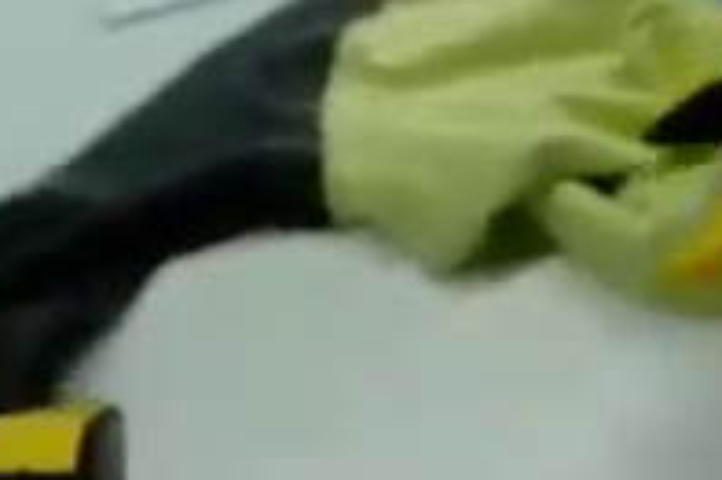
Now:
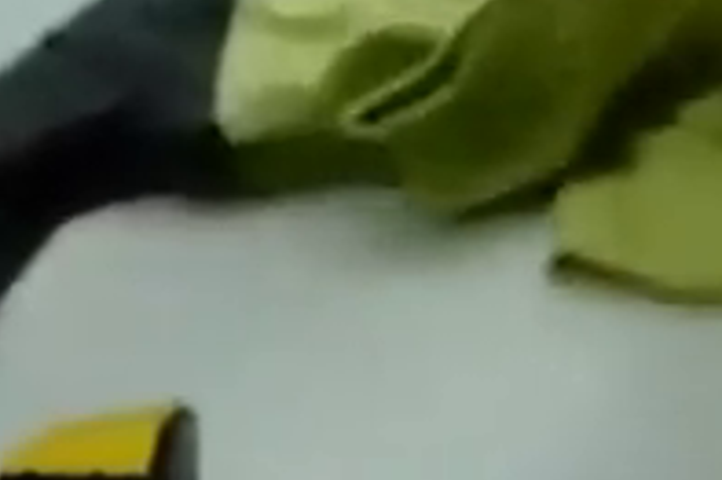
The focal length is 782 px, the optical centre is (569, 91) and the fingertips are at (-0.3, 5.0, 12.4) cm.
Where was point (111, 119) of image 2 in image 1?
[231, 163]
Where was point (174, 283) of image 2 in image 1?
[279, 313]
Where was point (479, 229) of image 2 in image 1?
[576, 257]
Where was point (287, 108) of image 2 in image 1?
[391, 150]
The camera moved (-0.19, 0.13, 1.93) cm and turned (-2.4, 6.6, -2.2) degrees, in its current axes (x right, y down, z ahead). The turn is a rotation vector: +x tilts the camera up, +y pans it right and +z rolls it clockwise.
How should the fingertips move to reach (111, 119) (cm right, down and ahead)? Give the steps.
In image 1: (231, 163)
Lens distortion: too large to triangulate
Depth ≈ 23.1 cm
Right of the camera ≈ -15.4 cm
Down from the camera ≈ 0.9 cm
Offset = (right, down, depth) - fingertips = (-15.4, 0.9, 23.1) - (-0.3, 5.0, 12.4) = (-15.1, -4.1, 10.7) cm
Between the fingers? no
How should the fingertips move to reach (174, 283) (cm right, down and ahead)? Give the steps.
In image 1: (279, 313)
Lens distortion: too large to triangulate
Depth ≈ 21.0 cm
Right of the camera ≈ -12.0 cm
Down from the camera ≈ 5.8 cm
Offset = (right, down, depth) - fingertips = (-12.0, 5.8, 21.0) - (-0.3, 5.0, 12.4) = (-11.7, 0.8, 8.6) cm
Between the fingers? no
